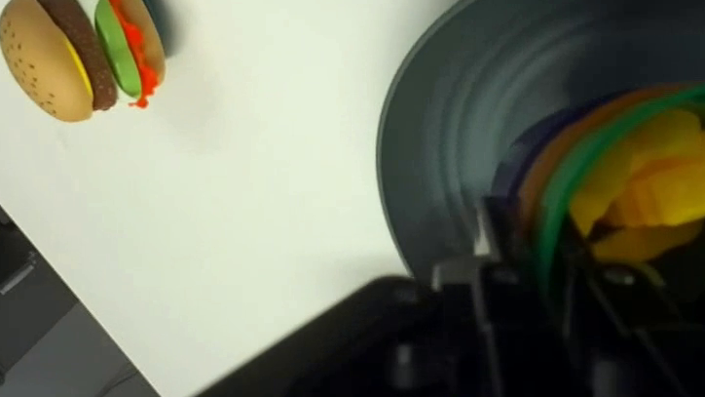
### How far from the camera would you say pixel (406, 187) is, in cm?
I'd estimate 31.5 centimetres.

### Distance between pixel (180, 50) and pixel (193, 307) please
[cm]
The distance is about 31.0 centimetres.

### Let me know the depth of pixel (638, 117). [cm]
About 15.8 centimetres from the camera.

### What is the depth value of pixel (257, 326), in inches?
Estimated at 23.2 inches.

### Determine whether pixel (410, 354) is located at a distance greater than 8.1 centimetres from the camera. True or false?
true

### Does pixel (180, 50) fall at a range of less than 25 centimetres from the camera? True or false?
false

